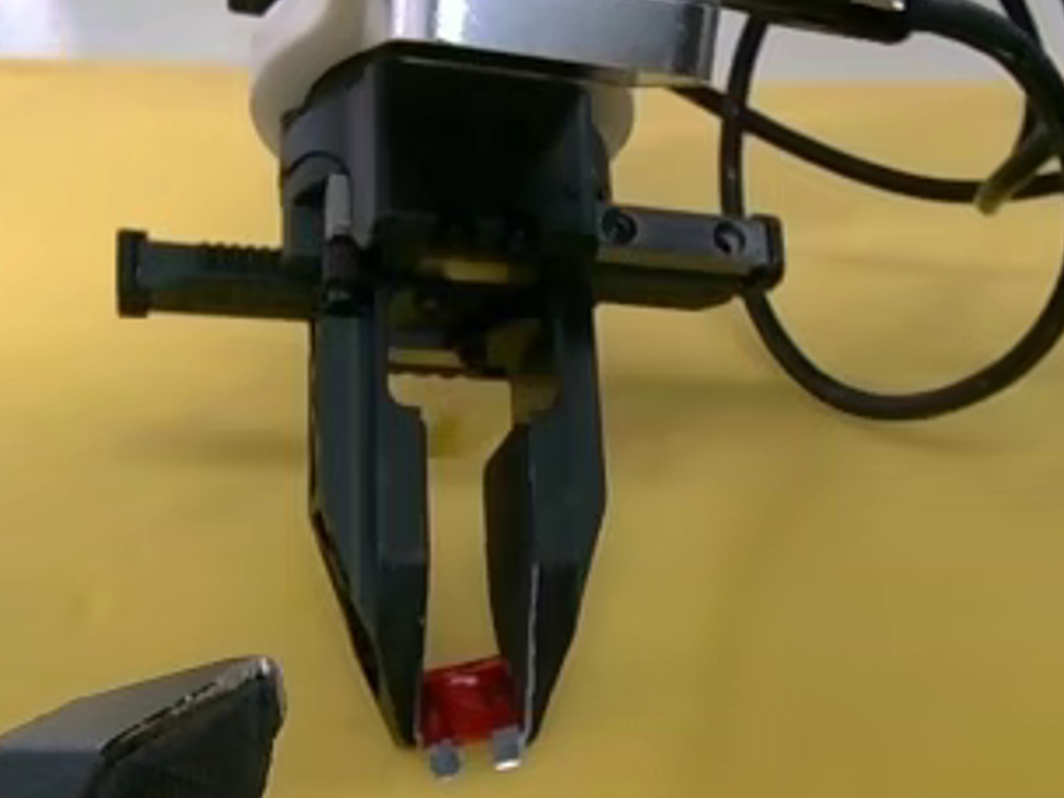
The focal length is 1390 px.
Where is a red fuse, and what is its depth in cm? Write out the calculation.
Position in the image: (467, 705)
Edges: (422, 722), (516, 711)
Size in the image = √((516 - 422)² + (722 - 711)²) = 95 px
Physical size ≈ 1.5 cm
Depth = focal length × physical size / size in the image = 1390 × 1.5 / 95 = 21.9 cm
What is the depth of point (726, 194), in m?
0.359
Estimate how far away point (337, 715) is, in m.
0.225
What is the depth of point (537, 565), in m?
0.219
